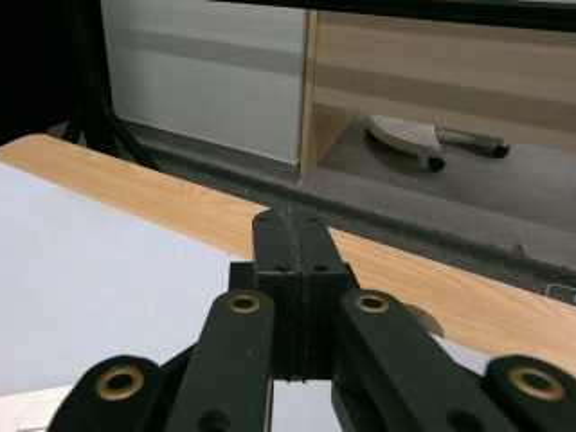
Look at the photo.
Locate the floor with one point.
Answer:
(x=519, y=193)
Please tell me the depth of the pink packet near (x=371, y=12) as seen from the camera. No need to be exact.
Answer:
Pink packet not found.
Depth of the point at (x=279, y=168) from the viewer? No need to be exact.
Answer:
1.5 m.
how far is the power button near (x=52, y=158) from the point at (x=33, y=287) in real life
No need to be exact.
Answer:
No power button in view.
